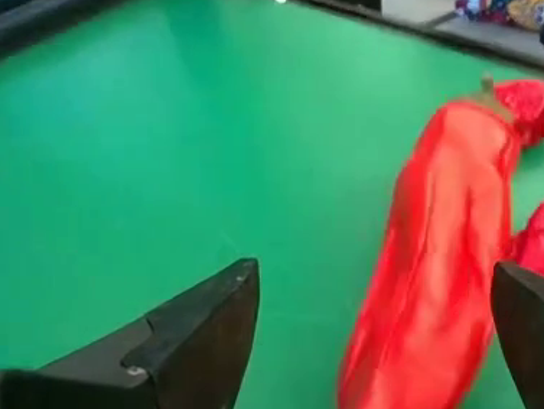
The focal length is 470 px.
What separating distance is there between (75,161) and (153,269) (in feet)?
0.270

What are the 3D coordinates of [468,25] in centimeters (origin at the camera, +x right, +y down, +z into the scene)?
(69.2, -63.3, 155.7)

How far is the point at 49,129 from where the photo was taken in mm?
248

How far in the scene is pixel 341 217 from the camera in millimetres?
170

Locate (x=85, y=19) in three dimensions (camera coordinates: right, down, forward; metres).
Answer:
(-0.126, -0.127, 0.336)

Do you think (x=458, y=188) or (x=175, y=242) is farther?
(x=175, y=242)

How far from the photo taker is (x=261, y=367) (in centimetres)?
13.8

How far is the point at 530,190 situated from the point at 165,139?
6.21 inches

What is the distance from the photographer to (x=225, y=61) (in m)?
0.263

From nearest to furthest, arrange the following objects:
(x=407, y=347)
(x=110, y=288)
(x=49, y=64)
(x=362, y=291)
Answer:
(x=407, y=347) < (x=362, y=291) < (x=110, y=288) < (x=49, y=64)

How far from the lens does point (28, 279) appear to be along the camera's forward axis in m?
0.180

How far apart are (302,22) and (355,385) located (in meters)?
0.231

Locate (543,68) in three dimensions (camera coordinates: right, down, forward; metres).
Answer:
(0.128, -0.064, 0.204)

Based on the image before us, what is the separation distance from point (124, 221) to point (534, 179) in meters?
0.157

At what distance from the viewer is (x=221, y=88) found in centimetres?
24.4

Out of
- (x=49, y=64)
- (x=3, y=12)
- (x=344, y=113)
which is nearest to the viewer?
(x=344, y=113)

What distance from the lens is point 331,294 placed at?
149 mm

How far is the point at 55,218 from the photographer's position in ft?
0.656

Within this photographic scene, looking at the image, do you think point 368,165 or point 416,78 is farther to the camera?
point 416,78

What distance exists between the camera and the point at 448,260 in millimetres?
112

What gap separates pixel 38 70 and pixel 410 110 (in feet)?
0.730

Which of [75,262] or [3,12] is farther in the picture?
[3,12]
